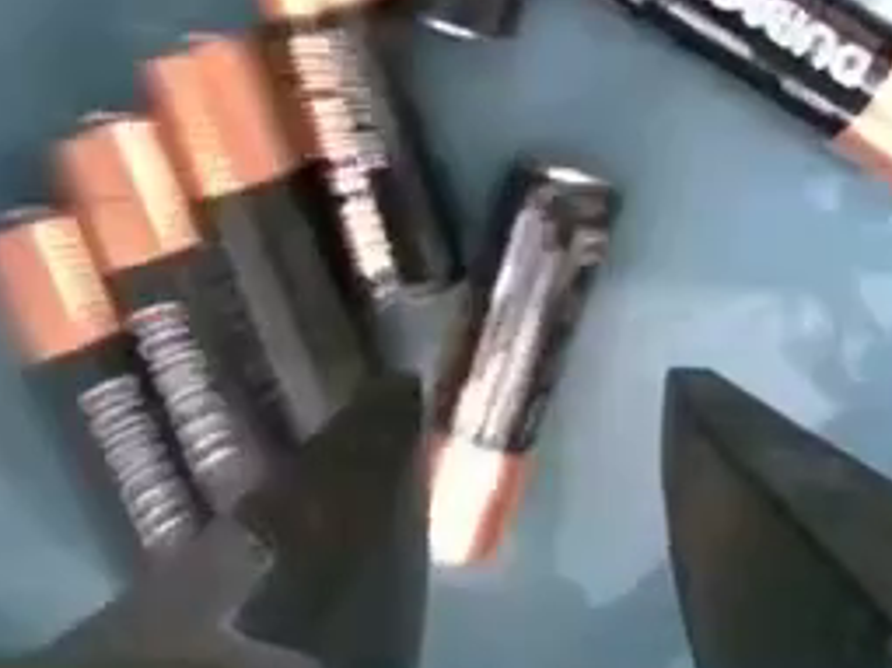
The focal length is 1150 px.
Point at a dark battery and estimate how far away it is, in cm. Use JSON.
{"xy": [547, 225], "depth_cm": 12.5}
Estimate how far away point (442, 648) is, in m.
0.15
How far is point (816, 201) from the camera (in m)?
0.13
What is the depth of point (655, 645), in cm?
15.1
